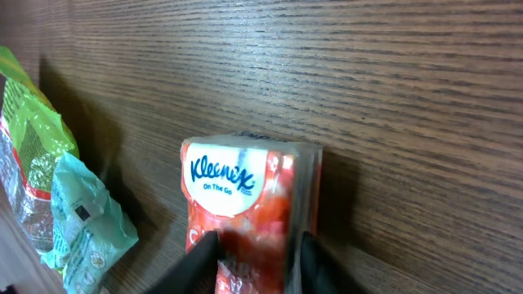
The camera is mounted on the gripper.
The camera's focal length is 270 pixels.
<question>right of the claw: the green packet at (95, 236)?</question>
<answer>no</answer>
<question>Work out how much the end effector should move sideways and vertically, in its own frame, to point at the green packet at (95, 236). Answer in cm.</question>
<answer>Left: 9.8 centimetres, down: 4.3 centimetres.</answer>
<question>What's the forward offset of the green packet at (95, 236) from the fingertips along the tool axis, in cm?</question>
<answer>4.8 centimetres.</answer>
